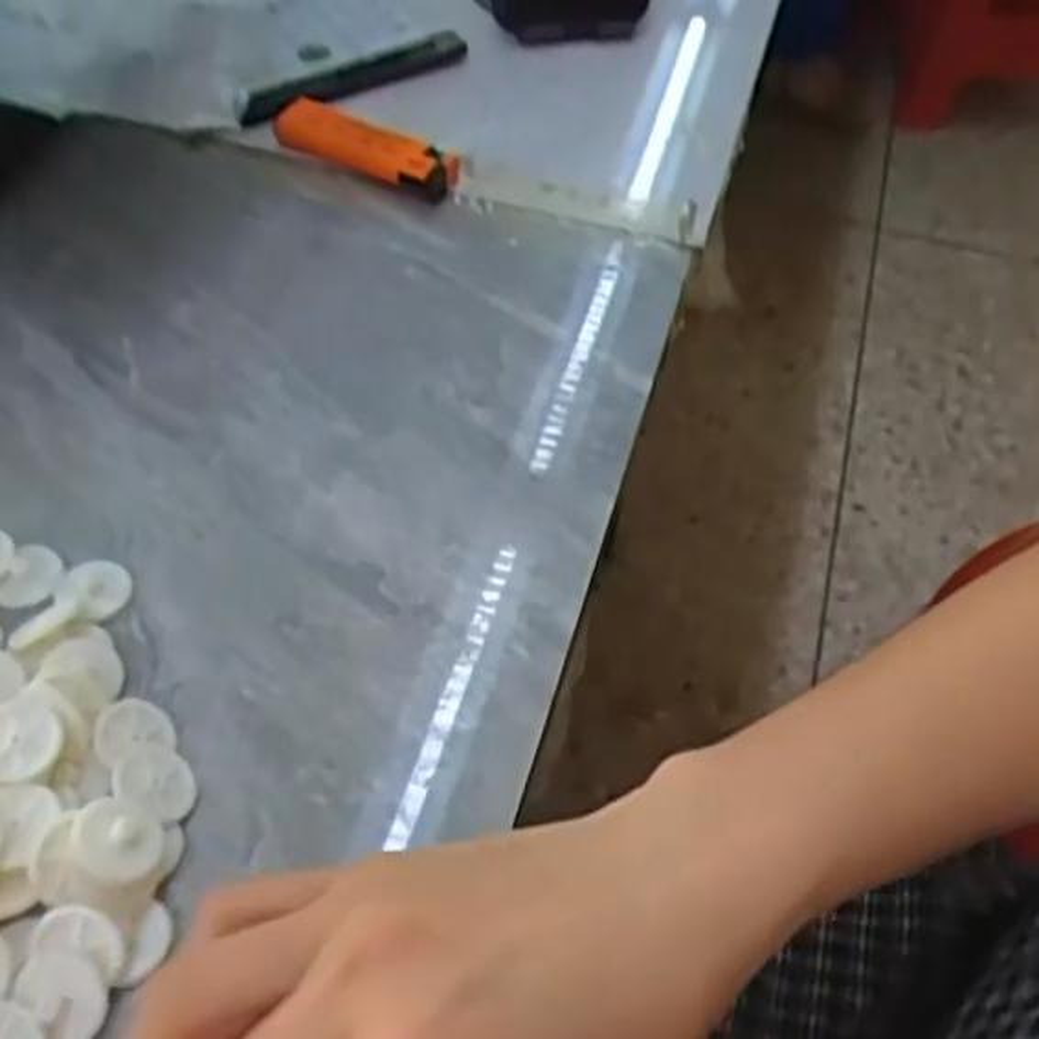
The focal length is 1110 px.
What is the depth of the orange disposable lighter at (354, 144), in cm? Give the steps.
Edge pixels: (277, 115), (456, 181)
Physical span ≈ 8.2 cm
Span in pixels = sqrt((456 - 277)^2 + (181 - 115)^2) = 191 px
Depth = focal length * physical span / span in pixels = 1110 * 8.2 / 191 = 47.7 cm
